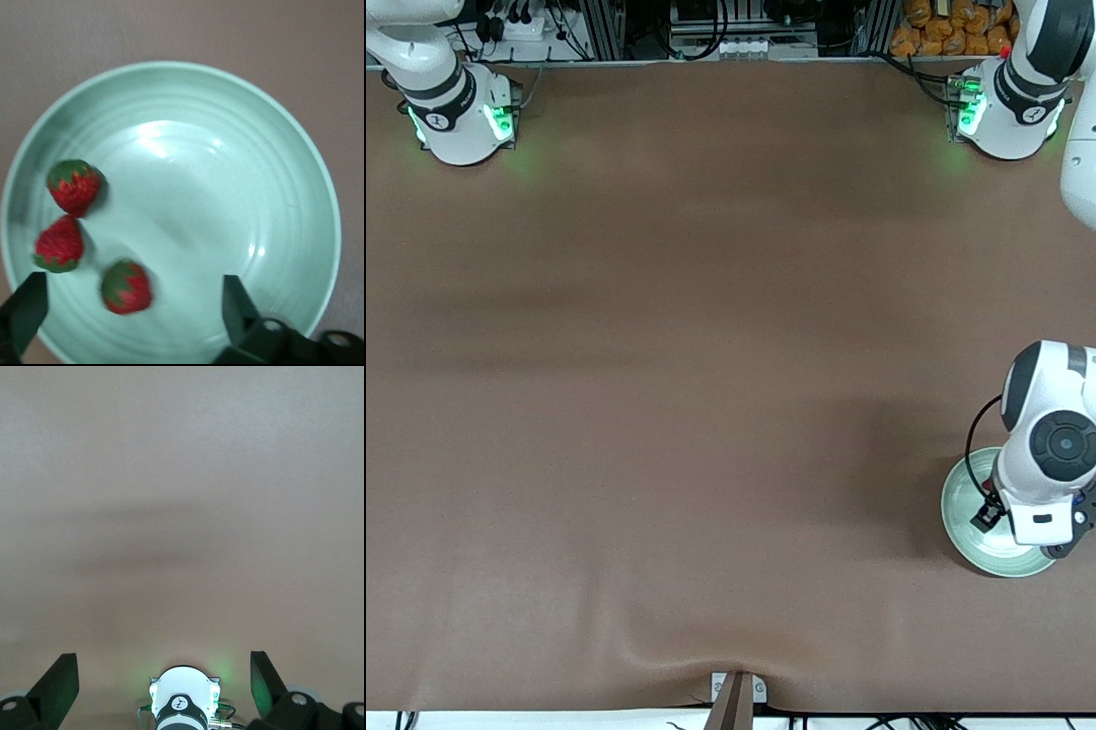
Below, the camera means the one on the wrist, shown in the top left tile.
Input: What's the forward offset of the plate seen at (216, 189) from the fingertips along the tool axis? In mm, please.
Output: roughly 37 mm
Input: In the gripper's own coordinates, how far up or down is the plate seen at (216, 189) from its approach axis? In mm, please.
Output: 51 mm up
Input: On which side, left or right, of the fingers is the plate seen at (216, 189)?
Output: right
